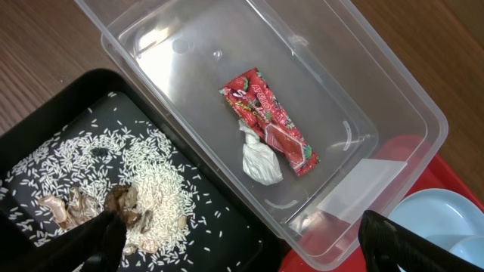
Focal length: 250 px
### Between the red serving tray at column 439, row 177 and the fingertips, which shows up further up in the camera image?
the red serving tray at column 439, row 177

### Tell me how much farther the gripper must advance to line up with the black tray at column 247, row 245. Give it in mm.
123 mm

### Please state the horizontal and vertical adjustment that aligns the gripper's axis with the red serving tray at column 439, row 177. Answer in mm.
266 mm right, then 121 mm down

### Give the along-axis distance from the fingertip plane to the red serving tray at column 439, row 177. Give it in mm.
200 mm

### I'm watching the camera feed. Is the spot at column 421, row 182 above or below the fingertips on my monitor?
above

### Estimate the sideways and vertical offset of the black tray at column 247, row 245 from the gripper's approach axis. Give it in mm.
6 mm right, then 161 mm down

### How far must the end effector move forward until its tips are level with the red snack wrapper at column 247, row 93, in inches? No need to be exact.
8 in

